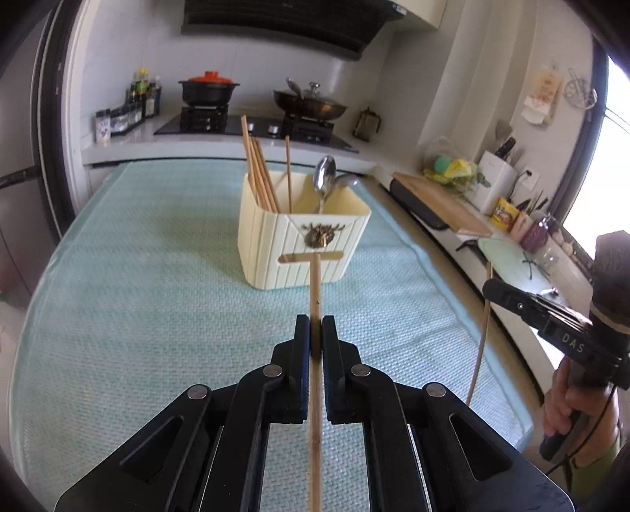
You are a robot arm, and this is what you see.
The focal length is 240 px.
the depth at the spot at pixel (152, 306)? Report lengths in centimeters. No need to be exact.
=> 26 centimeters
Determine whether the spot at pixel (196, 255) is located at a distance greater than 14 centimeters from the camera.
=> yes
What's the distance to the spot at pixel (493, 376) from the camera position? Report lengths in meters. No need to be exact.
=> 0.30 meters
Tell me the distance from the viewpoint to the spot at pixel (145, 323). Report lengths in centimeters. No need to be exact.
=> 24 centimeters
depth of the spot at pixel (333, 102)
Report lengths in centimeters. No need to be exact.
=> 81 centimeters
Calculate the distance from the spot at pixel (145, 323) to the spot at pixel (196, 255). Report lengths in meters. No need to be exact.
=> 0.14 meters
